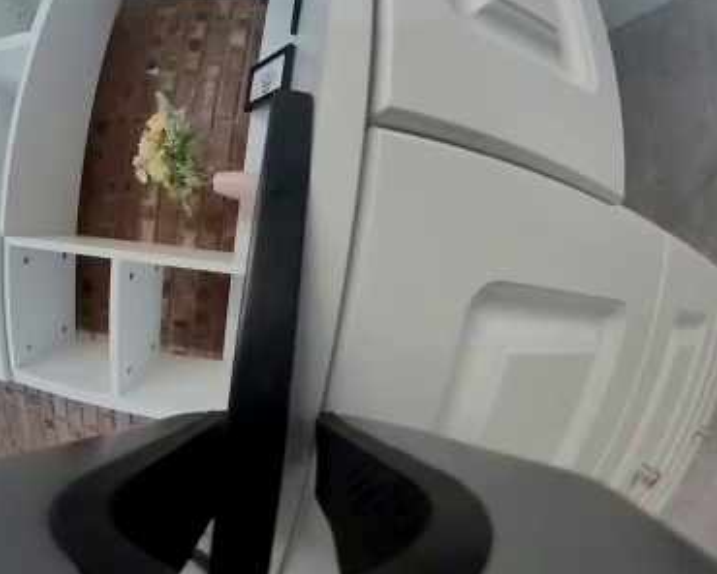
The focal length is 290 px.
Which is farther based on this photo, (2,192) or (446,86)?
(2,192)

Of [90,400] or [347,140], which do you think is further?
[90,400]

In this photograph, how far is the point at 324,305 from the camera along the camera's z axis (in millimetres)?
92

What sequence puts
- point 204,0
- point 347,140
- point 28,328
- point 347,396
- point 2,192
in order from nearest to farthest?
point 347,140
point 347,396
point 2,192
point 28,328
point 204,0

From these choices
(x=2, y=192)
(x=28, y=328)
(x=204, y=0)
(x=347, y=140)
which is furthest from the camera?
(x=204, y=0)

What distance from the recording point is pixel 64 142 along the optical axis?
378 millimetres

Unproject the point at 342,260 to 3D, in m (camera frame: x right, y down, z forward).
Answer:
(-0.005, -0.008, 0.092)

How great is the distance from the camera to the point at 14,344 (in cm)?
29.7

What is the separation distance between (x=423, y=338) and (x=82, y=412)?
3.435ft

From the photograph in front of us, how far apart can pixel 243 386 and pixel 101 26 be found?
35.55 inches

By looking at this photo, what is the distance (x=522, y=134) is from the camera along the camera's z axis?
0.333 feet

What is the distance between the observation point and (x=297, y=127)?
0.10 metres

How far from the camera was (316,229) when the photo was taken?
3.43 inches

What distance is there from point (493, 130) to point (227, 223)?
67.9 cm

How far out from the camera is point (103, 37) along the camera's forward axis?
1.290ft

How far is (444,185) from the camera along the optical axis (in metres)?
0.10

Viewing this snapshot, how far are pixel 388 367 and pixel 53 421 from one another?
45.19 inches

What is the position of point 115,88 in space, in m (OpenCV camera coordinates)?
(-0.606, -0.538, 0.497)

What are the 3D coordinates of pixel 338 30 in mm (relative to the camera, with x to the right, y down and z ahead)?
(-2, -102, 95)

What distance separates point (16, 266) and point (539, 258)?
2.245 feet

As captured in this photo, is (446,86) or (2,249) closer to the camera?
(446,86)

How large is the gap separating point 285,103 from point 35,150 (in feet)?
2.06

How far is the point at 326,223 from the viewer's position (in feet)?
0.29
